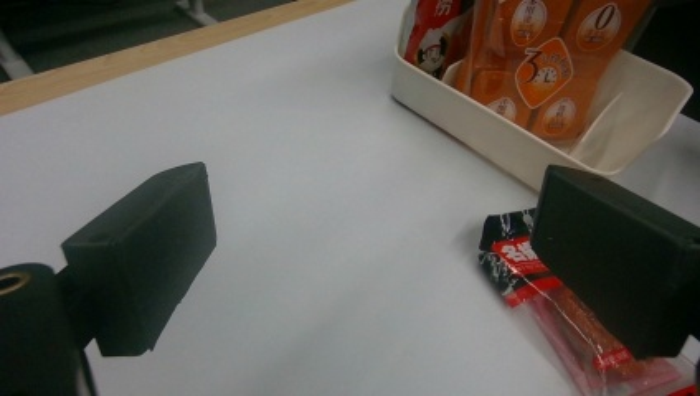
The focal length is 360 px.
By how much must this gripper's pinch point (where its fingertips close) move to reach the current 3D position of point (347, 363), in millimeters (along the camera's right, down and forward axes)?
(-6, 101, 100)

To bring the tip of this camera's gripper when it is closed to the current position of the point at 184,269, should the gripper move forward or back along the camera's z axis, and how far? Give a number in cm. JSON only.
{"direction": "back", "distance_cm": 3.6}

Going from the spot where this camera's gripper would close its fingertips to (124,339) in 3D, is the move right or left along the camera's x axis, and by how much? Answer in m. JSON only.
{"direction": "left", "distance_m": 0.042}

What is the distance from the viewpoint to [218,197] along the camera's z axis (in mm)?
269

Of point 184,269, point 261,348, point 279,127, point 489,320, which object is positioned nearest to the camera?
point 184,269

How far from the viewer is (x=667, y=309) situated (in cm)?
6.3

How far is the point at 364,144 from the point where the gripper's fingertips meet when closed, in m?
0.23

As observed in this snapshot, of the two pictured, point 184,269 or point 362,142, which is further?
point 362,142

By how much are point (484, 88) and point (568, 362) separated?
0.735 feet

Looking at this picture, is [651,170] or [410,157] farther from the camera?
[651,170]

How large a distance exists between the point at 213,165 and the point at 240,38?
0.21m

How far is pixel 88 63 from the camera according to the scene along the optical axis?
0.37m

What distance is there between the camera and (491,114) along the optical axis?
0.997ft

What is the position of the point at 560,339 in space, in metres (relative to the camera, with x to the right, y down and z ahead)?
(0.135, 0.090, 0.229)

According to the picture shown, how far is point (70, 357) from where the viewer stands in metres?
0.04

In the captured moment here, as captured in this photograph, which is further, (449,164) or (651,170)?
(651,170)

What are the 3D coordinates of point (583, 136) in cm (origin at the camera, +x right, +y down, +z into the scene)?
(23.5, -6.3, 35.7)

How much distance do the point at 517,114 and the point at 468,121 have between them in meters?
0.05

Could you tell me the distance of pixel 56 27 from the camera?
149.9cm

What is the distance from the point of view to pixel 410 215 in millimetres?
286

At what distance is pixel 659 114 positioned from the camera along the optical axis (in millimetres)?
312

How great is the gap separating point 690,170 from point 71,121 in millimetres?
610

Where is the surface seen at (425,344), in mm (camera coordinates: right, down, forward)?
(47, 90, 222)

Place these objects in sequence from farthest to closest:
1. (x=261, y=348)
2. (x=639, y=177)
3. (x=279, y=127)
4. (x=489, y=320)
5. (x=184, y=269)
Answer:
(x=639, y=177), (x=279, y=127), (x=489, y=320), (x=261, y=348), (x=184, y=269)

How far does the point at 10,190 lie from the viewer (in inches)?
9.64

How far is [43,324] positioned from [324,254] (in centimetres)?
20.8

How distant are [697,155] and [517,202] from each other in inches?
10.73
